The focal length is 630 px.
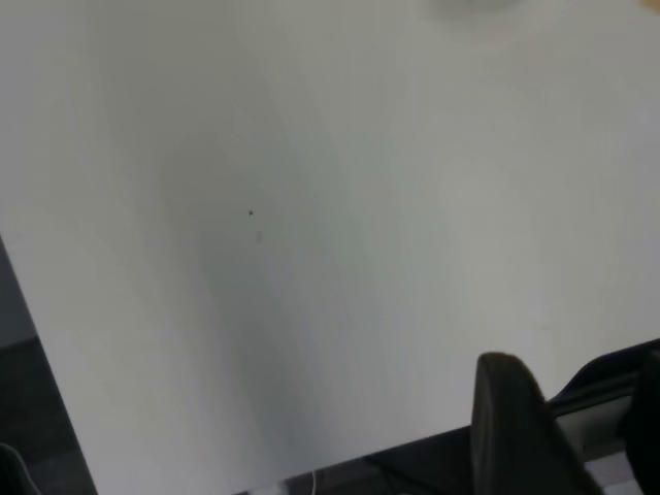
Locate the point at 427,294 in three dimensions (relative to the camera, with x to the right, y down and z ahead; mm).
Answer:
(76, 33, 534)

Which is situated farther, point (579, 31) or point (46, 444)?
point (46, 444)

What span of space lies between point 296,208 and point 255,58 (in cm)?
13.0

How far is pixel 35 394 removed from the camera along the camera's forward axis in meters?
1.17

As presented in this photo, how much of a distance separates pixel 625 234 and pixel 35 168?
0.50m

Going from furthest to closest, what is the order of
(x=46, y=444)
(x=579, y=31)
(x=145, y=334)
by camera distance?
(x=46, y=444) > (x=145, y=334) > (x=579, y=31)

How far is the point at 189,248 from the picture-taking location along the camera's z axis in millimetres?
546

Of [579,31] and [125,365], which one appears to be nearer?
[579,31]

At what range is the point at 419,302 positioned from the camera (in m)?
0.54

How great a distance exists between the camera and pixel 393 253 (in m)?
0.53

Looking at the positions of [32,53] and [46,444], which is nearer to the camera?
[32,53]

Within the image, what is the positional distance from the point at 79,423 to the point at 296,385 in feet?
0.64

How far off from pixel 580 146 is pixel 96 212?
1.345 ft

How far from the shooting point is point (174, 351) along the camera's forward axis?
553 millimetres

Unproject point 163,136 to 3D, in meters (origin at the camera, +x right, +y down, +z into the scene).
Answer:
(-0.148, -0.101, 0.541)

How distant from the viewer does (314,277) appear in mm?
540

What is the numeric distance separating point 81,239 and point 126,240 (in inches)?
1.54

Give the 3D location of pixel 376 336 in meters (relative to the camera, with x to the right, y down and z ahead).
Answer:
(0.034, 0.070, 0.539)

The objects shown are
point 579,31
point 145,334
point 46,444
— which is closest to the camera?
point 579,31

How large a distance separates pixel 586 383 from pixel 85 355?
1.410 ft

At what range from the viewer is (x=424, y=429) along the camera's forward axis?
540mm

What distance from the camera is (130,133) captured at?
21.38 inches

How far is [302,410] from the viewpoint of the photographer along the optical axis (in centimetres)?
54.8
